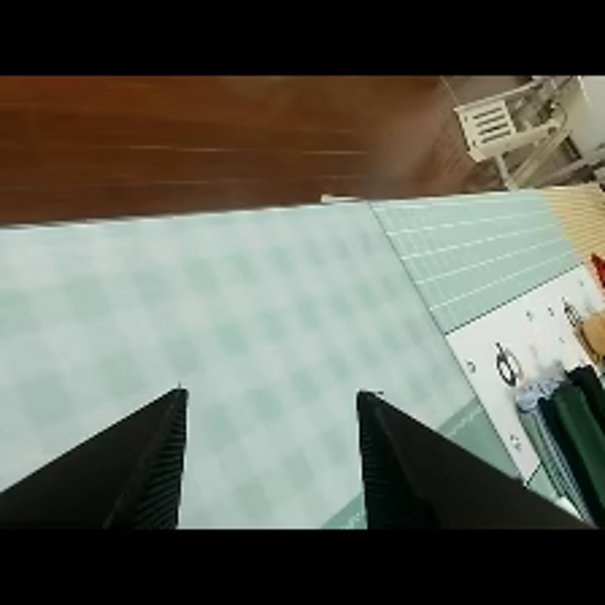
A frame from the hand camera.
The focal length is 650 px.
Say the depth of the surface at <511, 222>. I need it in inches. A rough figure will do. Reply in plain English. The z-distance from the camera to the surface at <511, 222> is 68 in.
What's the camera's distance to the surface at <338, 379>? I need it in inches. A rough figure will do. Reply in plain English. The estimated depth of the surface at <338, 379> from the camera is 32 in.
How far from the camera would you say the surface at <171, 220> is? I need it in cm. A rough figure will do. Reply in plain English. The depth of the surface at <171, 220> is 73 cm.
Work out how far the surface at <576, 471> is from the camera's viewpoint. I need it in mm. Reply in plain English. The depth of the surface at <576, 471> is 1136 mm.
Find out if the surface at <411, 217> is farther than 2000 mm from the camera no
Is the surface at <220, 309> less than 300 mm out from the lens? no
